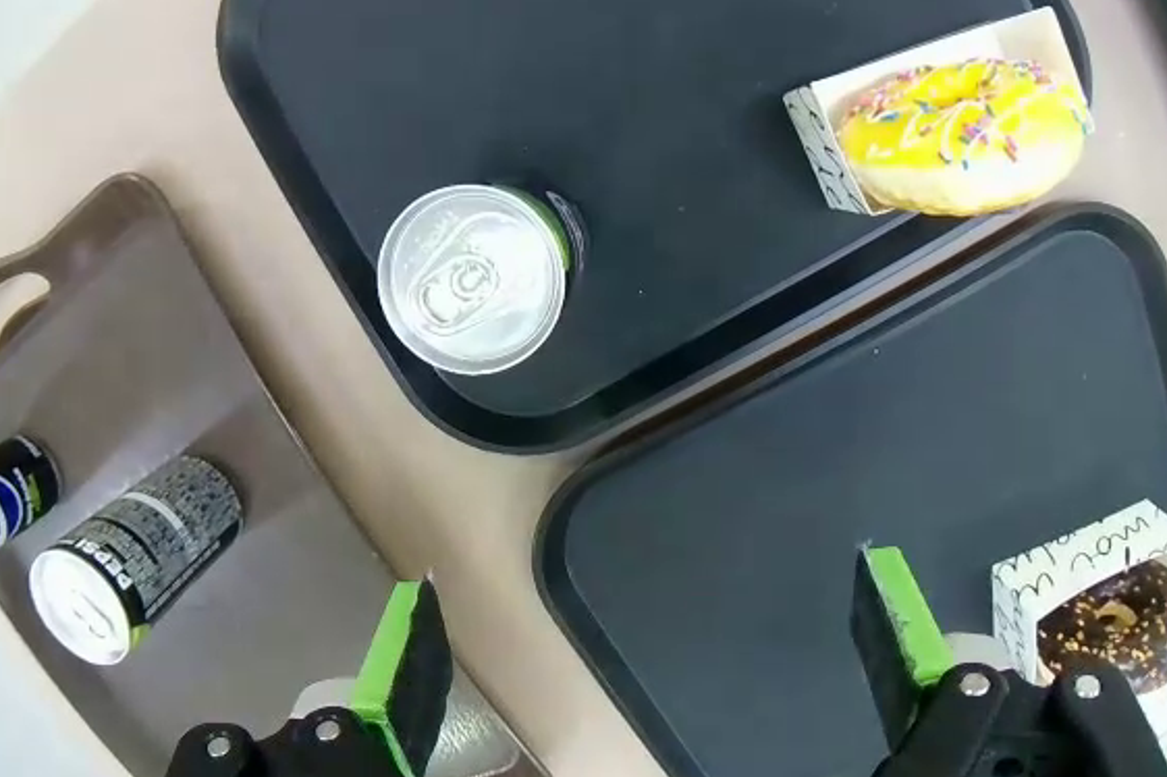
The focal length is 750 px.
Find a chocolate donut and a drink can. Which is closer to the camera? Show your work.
Chocolate donut: at (1134, 622), depth ≈ 27.9 cm
Drink can: at (478, 258), depth ≈ 19.9 cm
Compare the depths: 19.9 < 27.9
Closer to the camera: drink can
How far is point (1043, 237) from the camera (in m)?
0.301
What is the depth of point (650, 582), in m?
0.353
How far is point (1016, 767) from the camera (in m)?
0.089
